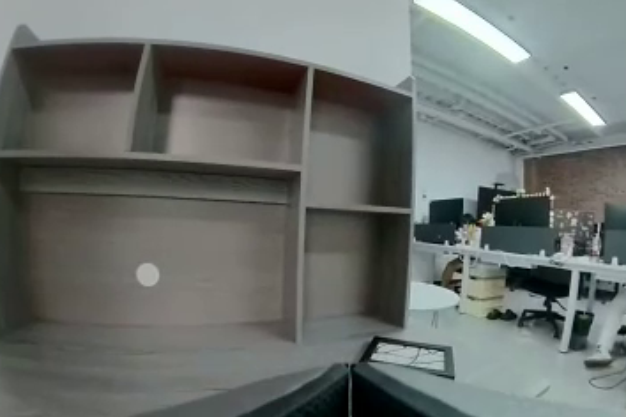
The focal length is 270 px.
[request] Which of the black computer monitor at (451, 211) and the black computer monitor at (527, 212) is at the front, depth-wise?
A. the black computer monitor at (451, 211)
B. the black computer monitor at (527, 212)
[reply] B.
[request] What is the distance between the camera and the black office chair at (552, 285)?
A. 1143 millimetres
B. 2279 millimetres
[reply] B.
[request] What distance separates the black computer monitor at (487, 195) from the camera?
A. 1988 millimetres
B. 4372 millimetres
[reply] B.
